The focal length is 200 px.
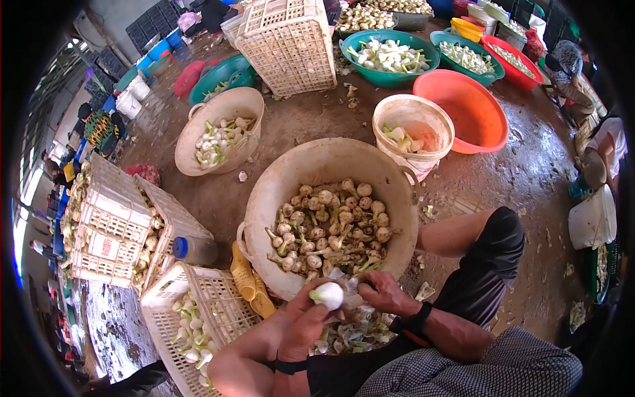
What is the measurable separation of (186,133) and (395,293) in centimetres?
121.4

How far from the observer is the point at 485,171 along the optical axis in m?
0.703

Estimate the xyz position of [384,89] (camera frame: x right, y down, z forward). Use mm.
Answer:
(321, -614, 917)

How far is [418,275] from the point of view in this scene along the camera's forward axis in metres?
0.635

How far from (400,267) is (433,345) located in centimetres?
23.9

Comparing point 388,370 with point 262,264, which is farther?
point 262,264

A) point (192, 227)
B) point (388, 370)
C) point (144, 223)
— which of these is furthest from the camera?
point (192, 227)

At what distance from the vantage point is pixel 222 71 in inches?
47.75

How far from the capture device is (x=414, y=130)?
740mm

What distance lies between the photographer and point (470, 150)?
676 millimetres

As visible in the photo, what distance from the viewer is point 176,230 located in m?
0.581

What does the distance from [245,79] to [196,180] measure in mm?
669

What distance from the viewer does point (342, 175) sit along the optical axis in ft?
2.521

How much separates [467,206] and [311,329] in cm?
74.4

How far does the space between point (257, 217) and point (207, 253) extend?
23.9cm

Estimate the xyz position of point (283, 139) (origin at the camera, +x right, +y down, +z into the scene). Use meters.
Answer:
(-0.188, -0.309, 0.913)

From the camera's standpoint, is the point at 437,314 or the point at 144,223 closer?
the point at 437,314

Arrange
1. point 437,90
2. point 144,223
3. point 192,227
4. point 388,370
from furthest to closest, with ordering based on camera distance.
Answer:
point 437,90 → point 192,227 → point 144,223 → point 388,370

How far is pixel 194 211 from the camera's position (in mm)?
898

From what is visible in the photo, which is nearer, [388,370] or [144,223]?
[388,370]

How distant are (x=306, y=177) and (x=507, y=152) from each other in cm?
105.6

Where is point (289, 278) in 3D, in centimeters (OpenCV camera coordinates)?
(-10.8, 23.3, 61.2)

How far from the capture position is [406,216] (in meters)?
0.560
